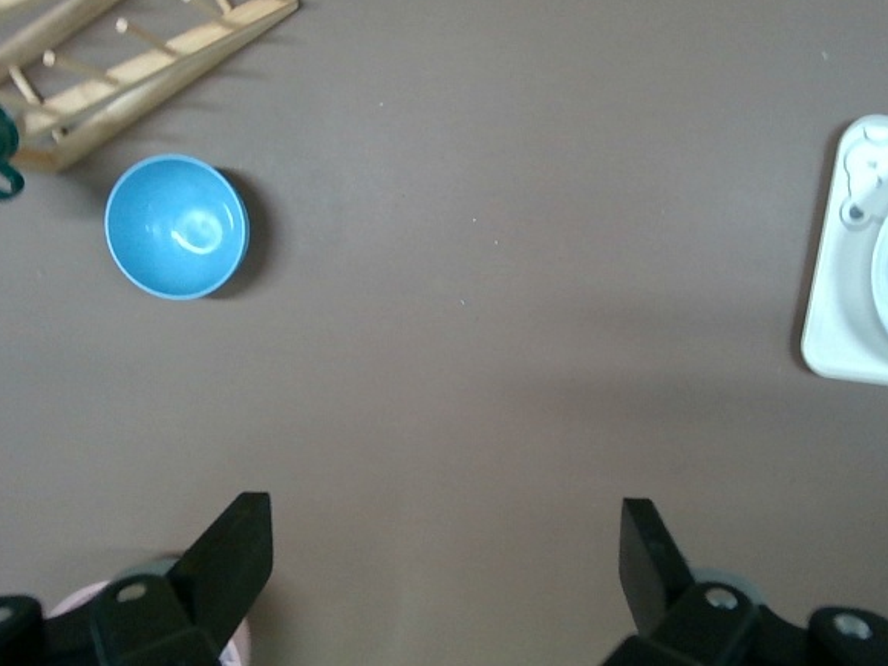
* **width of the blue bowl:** 133 mm
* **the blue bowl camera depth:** 594 mm
